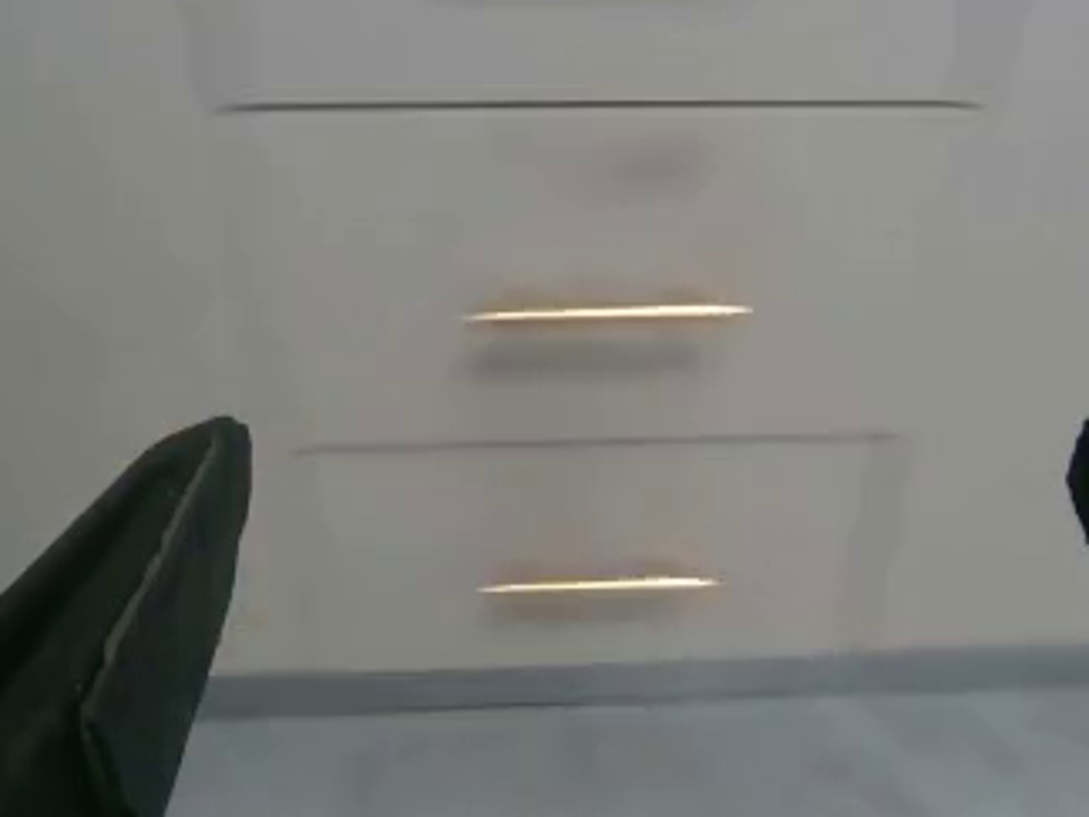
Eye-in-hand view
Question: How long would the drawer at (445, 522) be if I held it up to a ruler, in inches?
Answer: ~16.8 in.

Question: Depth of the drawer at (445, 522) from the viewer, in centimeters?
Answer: ~81.3 cm.

